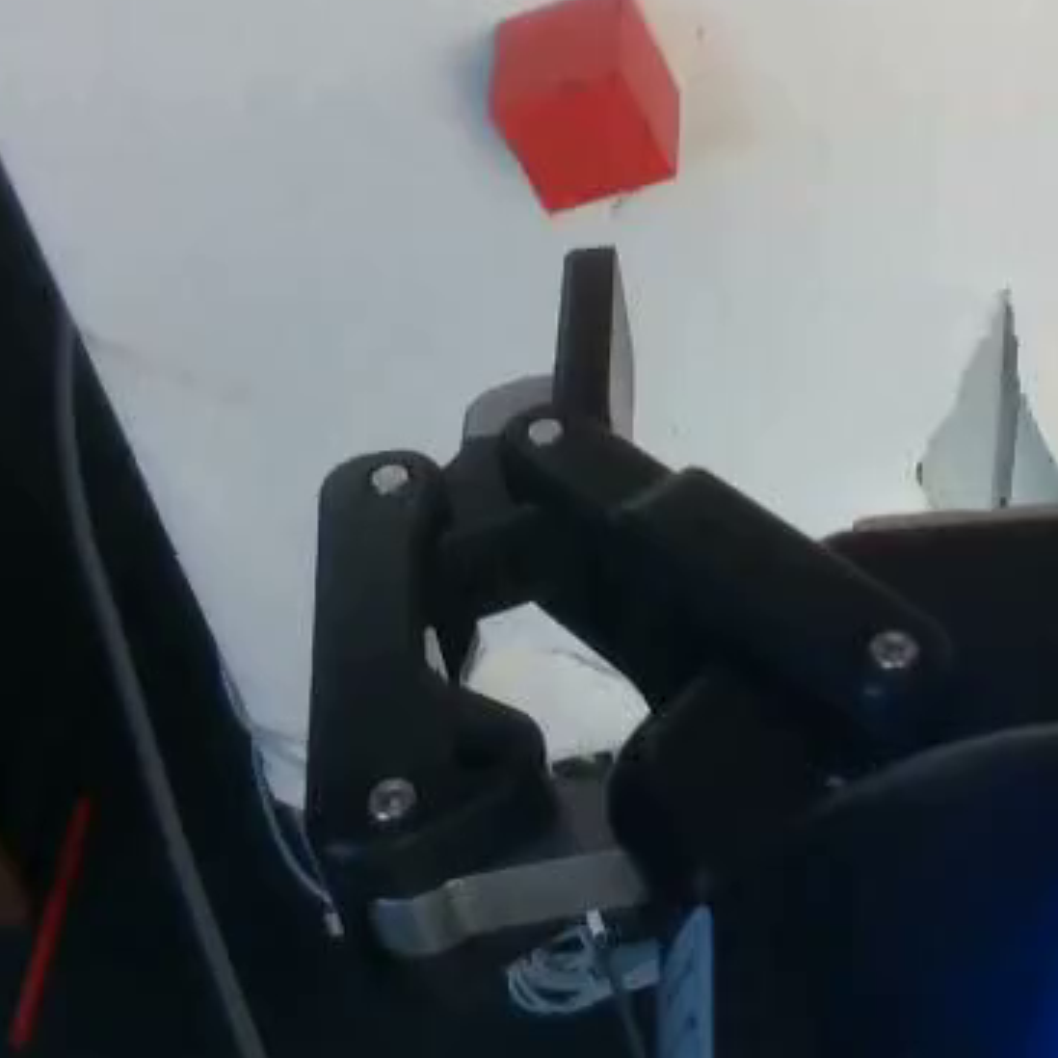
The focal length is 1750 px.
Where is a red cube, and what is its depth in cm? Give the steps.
Location: (585, 93)
Edge pixels: (548, 3), (617, 196)
Span in pixels = √((617 − 548)² + (196 − 3)²) = 205 px
Actual span ≈ 6.9 cm
Depth = focal length × actual span / span in pixels = 1750 × 6.9 / 205 = 58.9 cm
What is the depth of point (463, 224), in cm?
67.6
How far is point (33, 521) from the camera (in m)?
1.37
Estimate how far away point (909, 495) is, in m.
0.78
